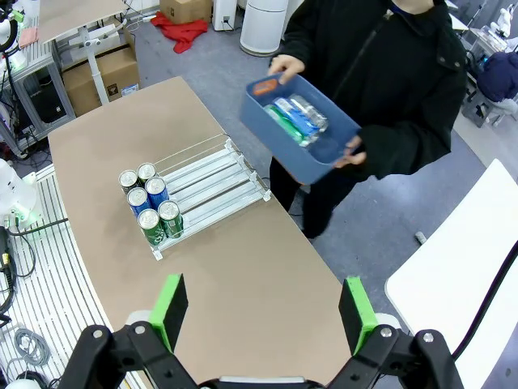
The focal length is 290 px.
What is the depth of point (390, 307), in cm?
166.5
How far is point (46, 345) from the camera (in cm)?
67.5
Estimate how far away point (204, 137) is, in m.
0.963
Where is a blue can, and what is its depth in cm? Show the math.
Pixel: (139, 203)
Edge pixels: (129, 205), (148, 196)
Apparent span = √((148 − 129)² + (205 − 196)²) = 21 px
True span ≈ 5.1 cm
Distance from the camera = focal length × true span ÷ apparent span = 290 × 5.1 ÷ 21 = 70.4 cm
